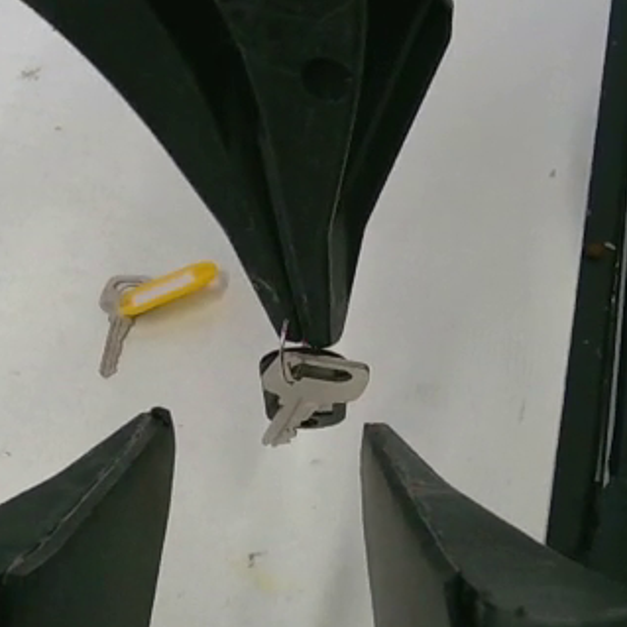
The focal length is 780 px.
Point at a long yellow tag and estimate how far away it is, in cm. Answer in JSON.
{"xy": [156, 293], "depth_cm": 34.9}
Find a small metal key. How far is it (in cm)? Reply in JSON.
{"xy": [307, 382], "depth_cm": 18.0}
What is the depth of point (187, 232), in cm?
38.2
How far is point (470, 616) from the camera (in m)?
0.061
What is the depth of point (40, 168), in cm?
41.0
